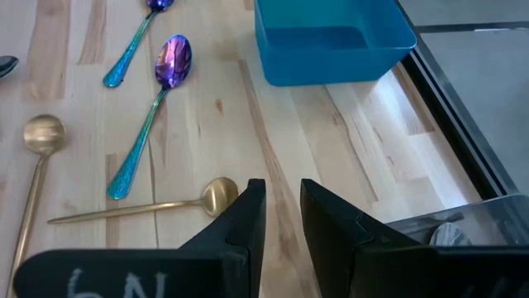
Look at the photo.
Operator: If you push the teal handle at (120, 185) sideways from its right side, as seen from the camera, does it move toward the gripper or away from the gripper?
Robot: away from the gripper
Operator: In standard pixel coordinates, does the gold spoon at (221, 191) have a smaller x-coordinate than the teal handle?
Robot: no
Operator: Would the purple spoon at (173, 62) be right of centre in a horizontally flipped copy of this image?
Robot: yes
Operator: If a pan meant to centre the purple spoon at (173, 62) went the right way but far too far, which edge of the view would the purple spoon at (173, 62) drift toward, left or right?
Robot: right
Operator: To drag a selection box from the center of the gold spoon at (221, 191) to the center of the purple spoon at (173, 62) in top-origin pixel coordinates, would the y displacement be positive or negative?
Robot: negative
